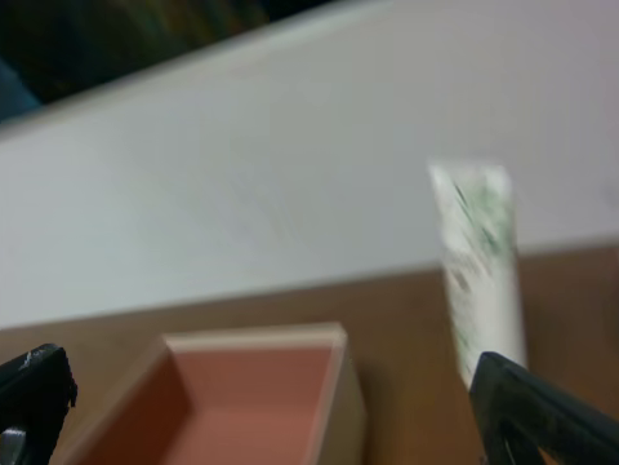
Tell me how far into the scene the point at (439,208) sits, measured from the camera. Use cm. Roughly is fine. It's 33 cm away.
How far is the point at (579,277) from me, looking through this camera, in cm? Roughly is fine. The depth is 52 cm.
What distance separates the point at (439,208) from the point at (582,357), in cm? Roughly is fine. ~21 cm
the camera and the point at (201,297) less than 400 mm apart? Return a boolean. False
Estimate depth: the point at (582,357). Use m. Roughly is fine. 0.40 m or so.
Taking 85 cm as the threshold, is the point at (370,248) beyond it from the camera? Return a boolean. False
